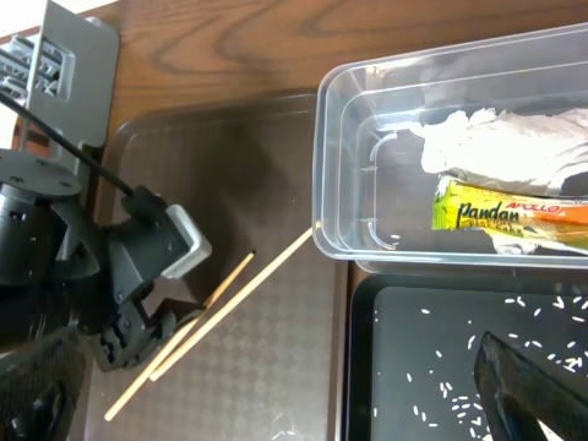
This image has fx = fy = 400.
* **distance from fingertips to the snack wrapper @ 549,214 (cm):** 26.4
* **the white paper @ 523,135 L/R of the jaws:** right
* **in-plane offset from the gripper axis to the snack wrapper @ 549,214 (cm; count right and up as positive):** [18.9, -4.0]
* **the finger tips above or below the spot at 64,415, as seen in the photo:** above
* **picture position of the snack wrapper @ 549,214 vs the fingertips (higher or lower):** higher
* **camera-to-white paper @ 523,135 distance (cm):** 27.9
